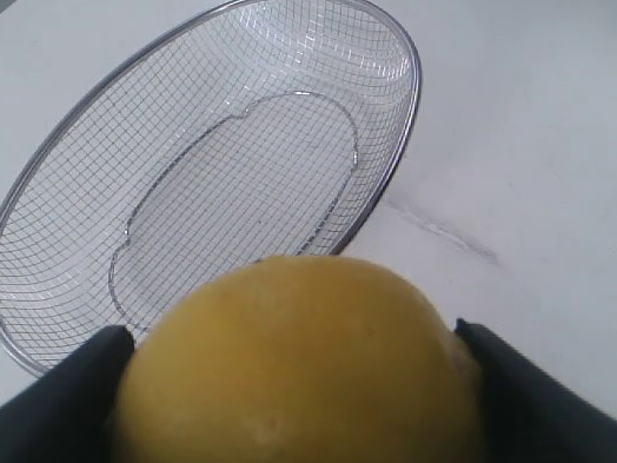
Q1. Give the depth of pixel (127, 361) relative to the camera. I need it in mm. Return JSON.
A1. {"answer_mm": 105}

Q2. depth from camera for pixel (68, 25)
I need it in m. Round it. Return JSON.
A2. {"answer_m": 0.55}

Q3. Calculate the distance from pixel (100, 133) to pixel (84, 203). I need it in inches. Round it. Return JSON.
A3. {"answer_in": 2}

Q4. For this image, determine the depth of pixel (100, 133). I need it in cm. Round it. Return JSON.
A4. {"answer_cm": 40}

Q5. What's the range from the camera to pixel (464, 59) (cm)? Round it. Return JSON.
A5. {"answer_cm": 43}

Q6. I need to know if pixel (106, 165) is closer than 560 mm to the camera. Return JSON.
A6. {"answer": true}

